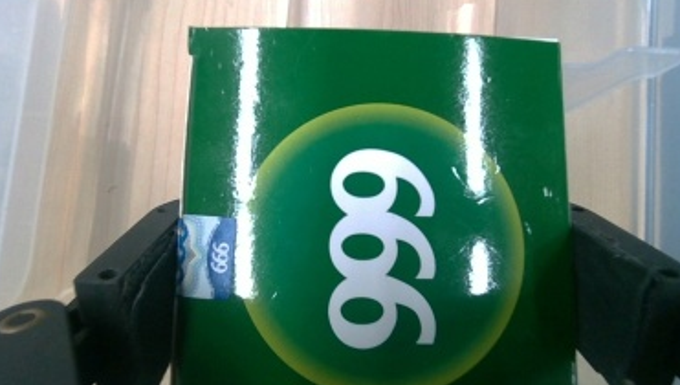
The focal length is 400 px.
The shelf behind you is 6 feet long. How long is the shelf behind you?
6 feet.
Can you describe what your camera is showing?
A shiny green box with white numbers on a round, yellow-edged design sits between two black gripper fingers, with a wood-look surface and clear plastic behind it.
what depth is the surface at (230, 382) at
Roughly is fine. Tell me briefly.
Roughly 0.07 m from the viewpoint.
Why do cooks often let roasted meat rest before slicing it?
Resting helps the meat hold on to its juices when it is cut.
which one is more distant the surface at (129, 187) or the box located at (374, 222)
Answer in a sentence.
It's the surface at (129, 187).
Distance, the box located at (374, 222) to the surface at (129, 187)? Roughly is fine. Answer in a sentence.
I'd say 0.15 m.
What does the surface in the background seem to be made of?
It seems to be made of wood, or something with a wood-grain look.
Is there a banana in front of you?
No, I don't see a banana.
